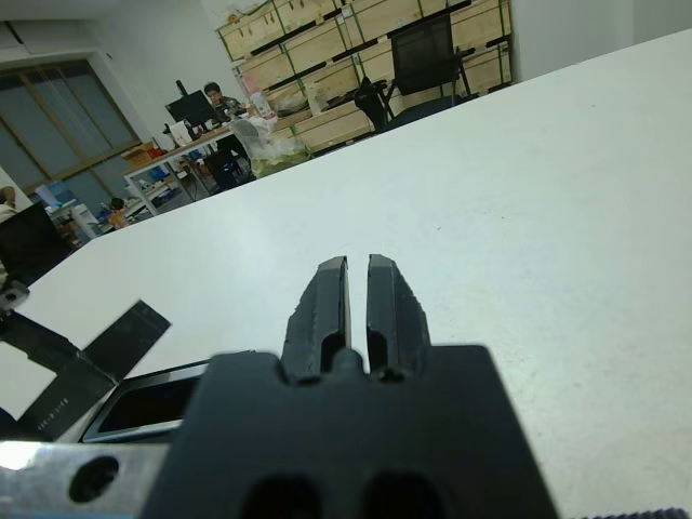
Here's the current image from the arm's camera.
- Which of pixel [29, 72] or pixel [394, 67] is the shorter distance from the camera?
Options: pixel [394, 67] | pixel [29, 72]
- pixel [394, 67]
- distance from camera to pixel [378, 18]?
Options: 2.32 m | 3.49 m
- 2.32 m
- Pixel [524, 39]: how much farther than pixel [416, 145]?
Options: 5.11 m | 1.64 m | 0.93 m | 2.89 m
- 1.64 m
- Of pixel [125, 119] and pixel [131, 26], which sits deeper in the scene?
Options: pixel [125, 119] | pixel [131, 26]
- pixel [125, 119]
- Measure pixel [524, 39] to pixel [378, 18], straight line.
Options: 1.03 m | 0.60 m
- 1.03 m
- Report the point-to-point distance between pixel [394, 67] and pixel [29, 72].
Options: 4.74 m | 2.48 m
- 4.74 m
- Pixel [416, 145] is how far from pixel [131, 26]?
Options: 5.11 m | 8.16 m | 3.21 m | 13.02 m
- 5.11 m
